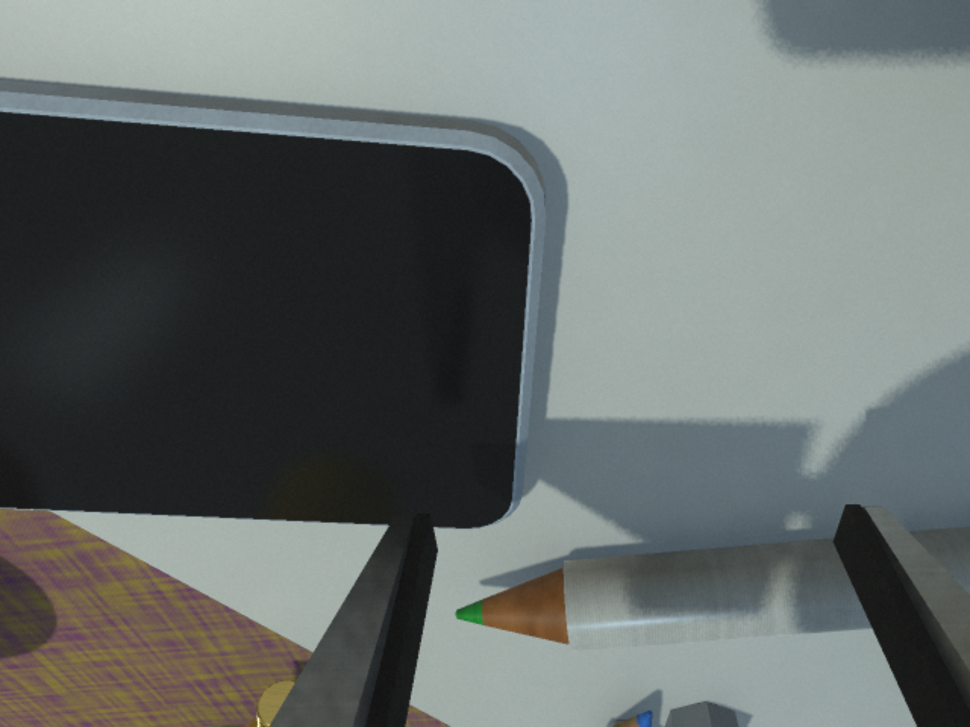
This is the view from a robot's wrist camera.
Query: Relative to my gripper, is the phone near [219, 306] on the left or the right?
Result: left
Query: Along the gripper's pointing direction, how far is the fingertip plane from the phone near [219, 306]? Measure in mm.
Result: approx. 17 millimeters
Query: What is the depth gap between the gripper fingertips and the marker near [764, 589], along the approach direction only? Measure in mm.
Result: approx. 13 millimeters
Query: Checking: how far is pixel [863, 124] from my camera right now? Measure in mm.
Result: approx. 88 millimeters
